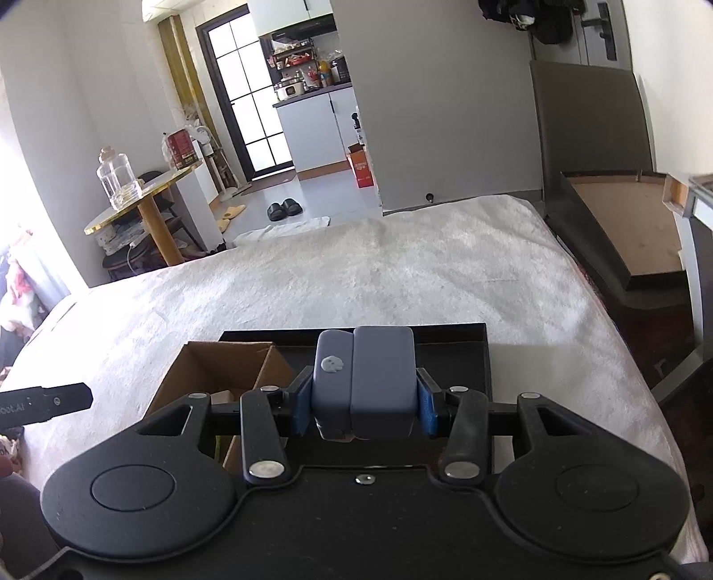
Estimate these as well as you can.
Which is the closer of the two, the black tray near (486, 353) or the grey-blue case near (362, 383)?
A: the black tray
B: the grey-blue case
B
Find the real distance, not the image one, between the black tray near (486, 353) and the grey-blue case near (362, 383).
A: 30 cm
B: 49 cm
A
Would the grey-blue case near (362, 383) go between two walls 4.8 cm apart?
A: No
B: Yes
B
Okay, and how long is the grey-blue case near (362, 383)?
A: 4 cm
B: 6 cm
A
